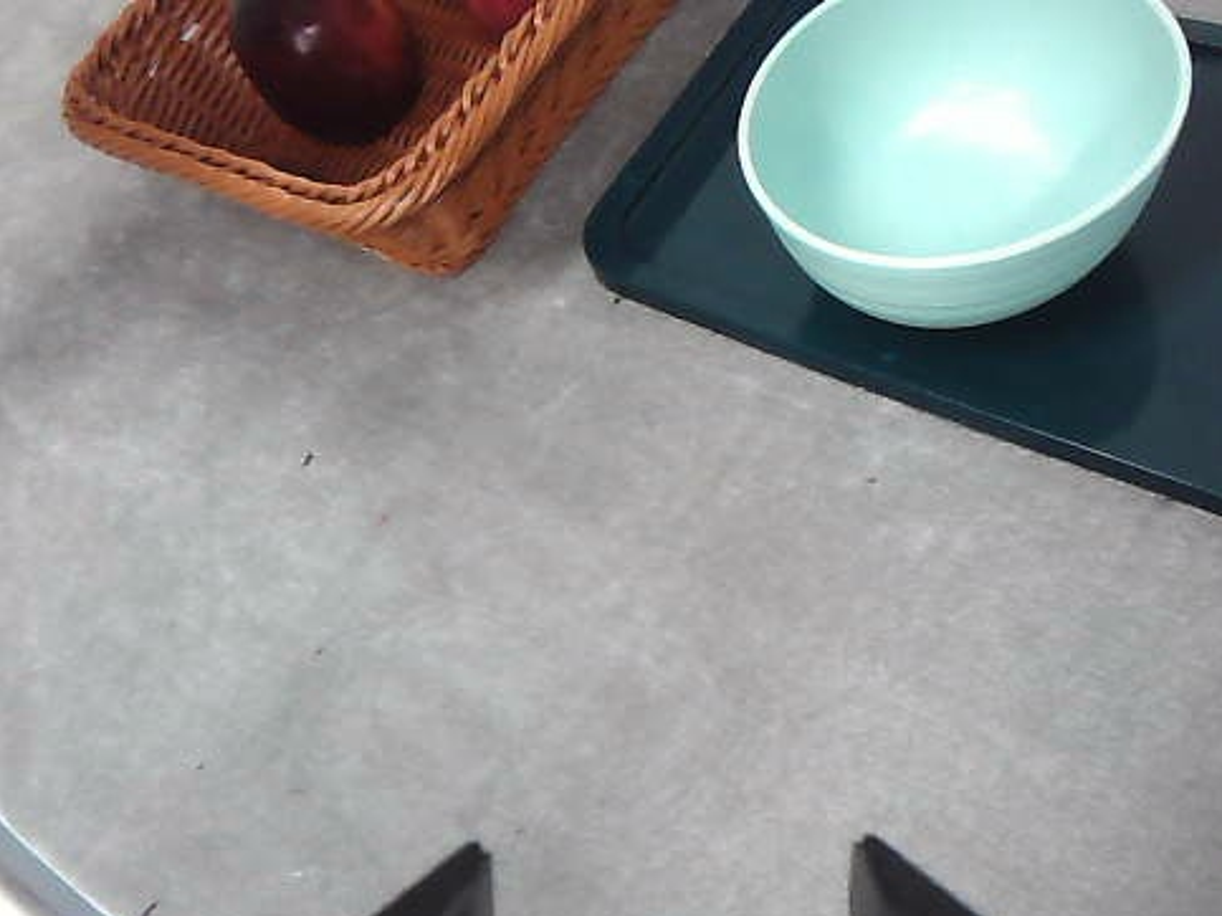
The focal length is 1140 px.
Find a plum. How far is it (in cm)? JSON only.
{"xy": [327, 54], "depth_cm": 41.5}
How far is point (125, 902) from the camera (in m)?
0.343
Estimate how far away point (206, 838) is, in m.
0.346
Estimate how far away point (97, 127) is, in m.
0.422
